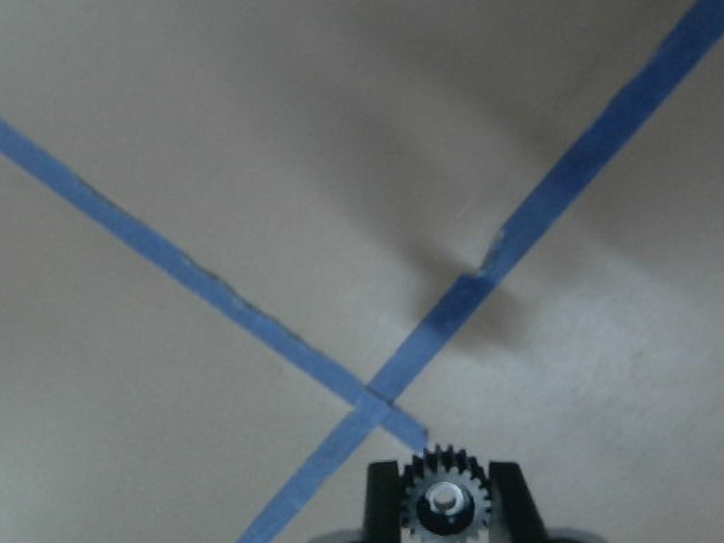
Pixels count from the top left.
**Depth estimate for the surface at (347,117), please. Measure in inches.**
About 6.8 inches.

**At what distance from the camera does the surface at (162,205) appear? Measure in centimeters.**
I'd say 19.7 centimeters.

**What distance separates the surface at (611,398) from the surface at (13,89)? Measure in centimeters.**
My estimate is 19.7 centimeters.

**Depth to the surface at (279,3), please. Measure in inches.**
It's about 6.6 inches away.

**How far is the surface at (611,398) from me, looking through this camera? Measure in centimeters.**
18.5 centimeters, roughly.

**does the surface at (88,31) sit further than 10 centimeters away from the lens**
yes

